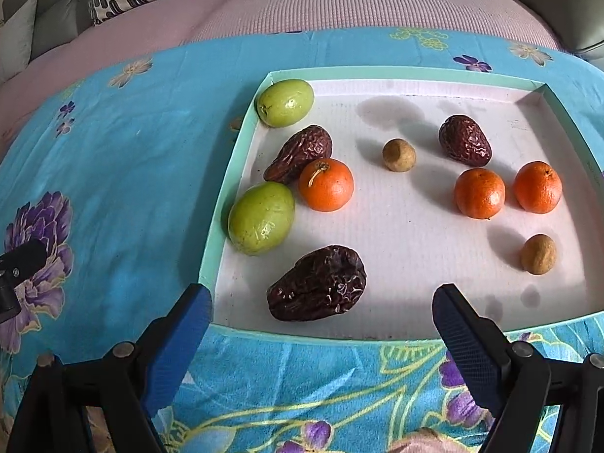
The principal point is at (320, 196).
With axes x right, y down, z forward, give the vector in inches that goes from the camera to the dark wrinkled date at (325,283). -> 0.1, 1.5, 5.8
